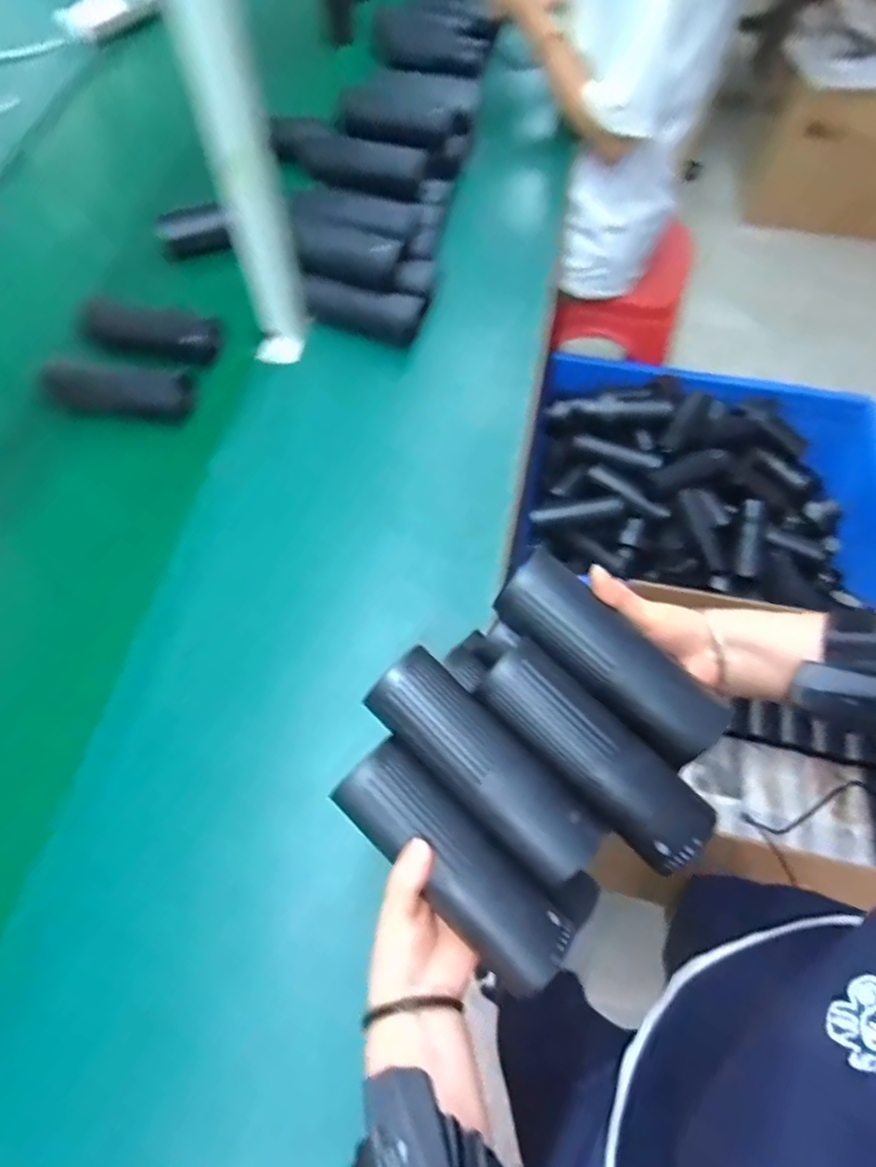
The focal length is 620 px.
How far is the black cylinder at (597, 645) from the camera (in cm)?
42.0
